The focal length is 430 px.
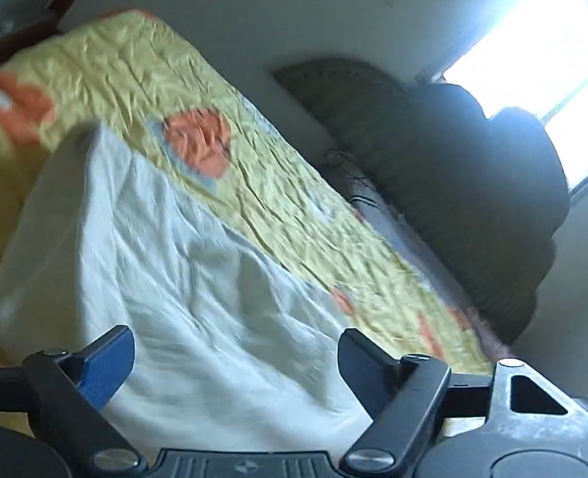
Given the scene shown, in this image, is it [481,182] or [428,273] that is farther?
[481,182]

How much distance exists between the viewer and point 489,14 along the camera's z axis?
142.7 cm

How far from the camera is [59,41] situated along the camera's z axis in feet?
1.164

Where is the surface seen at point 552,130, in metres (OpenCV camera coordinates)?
(1.253, -0.503, 1.764)

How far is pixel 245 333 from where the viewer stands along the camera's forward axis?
0.310m

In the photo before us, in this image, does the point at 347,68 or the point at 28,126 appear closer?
the point at 28,126

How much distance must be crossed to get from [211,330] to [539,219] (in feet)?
6.964

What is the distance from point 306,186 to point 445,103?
1099 mm

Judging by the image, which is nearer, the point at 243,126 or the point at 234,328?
the point at 234,328

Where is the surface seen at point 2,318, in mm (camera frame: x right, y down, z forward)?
(-119, 34, 148)

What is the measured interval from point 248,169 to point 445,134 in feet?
4.335

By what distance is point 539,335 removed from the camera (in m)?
2.427

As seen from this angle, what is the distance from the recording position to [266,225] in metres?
0.502

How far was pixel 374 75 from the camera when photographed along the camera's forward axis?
1.510m

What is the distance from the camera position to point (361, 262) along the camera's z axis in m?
0.740

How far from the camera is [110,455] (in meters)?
0.059

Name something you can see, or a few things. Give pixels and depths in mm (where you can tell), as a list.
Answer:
- white pants (180, 273): 290 mm
- bright window (559, 34)
- padded headboard (454, 168): 1740 mm

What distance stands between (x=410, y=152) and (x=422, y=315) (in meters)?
0.956
